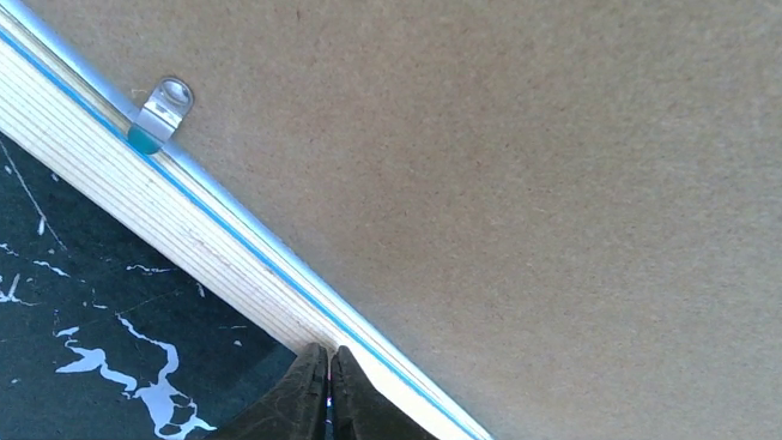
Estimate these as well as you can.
The segment joining the small metal clip seen at (169, 104) and the brown board seen at (546, 170) has a length of 0.097 m.
The real-world length of the small metal clip seen at (169, 104) comes to approximately 0.019 m.
Looking through the camera, the brown board seen at (546, 170) is about 0.137 m away.
